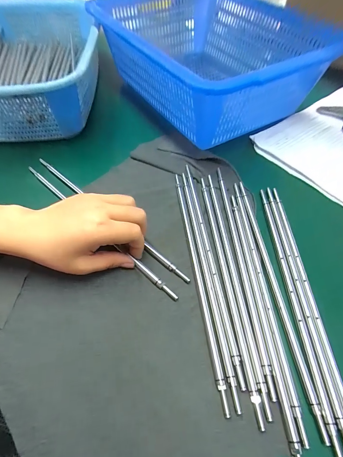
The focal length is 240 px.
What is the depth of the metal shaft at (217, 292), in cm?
27.2
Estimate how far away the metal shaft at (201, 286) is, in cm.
26.3
